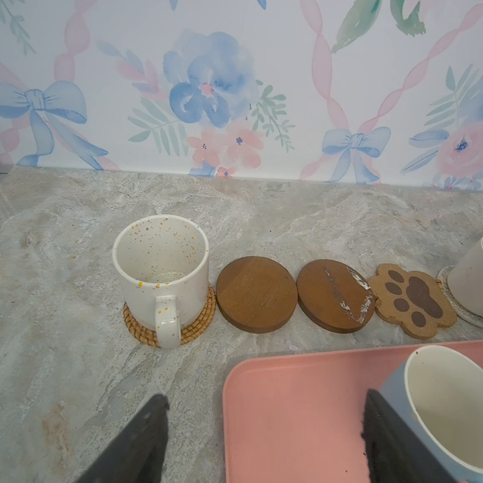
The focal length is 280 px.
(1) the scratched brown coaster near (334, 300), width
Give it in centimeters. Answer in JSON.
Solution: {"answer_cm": 10.7}
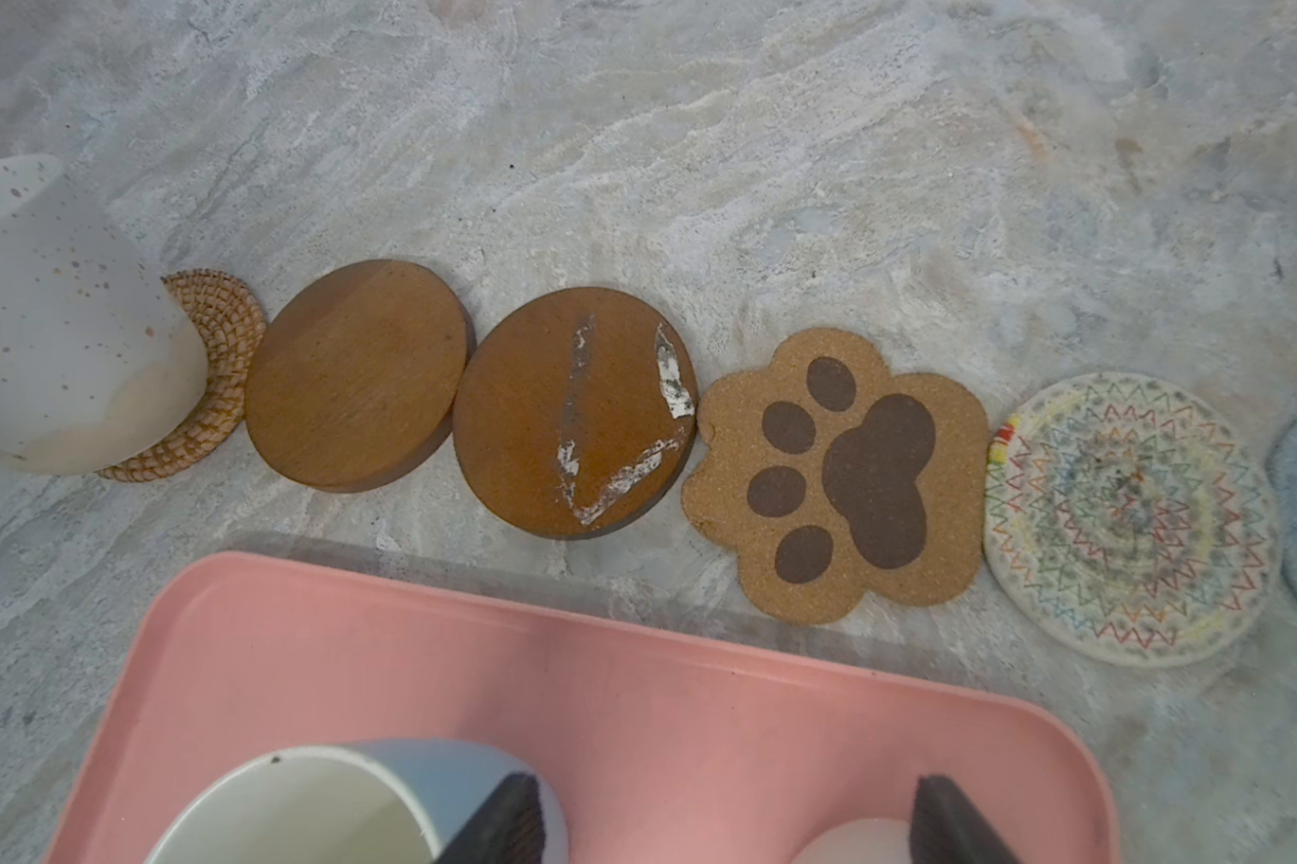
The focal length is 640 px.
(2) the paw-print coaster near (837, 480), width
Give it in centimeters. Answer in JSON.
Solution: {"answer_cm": 11.9}
